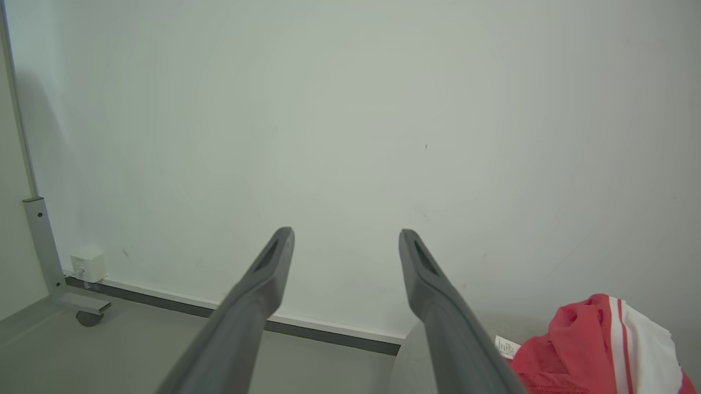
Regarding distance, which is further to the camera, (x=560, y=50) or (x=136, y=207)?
(x=136, y=207)

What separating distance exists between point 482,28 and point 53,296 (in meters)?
1.338

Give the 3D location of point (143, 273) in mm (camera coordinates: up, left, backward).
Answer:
(-185, 681, -869)

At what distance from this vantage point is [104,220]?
83.1 cm

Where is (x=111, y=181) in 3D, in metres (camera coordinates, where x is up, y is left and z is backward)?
(0.110, 0.711, -0.780)

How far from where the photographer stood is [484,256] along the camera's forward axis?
0.661 m

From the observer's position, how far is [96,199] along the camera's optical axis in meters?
0.812

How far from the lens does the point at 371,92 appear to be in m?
0.591

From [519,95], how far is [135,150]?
3.192 ft

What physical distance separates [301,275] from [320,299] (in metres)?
0.090

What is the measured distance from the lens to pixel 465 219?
641 mm

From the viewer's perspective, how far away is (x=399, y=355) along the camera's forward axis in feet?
1.617

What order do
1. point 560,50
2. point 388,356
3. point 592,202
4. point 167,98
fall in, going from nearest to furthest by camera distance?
point 560,50
point 592,202
point 167,98
point 388,356

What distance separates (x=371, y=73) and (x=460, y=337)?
2.034 feet

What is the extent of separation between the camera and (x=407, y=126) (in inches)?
23.62

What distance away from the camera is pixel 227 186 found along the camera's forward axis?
28.39 inches

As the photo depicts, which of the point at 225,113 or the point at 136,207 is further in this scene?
the point at 136,207

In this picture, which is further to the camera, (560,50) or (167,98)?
(167,98)

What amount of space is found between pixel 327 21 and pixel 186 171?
52.3 centimetres

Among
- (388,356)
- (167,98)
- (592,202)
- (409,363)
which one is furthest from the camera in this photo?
(388,356)

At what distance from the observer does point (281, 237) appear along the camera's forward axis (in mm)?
100

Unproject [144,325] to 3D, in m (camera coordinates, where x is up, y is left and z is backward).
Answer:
(-0.334, 0.638, -0.811)

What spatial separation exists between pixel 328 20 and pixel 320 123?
0.212 m
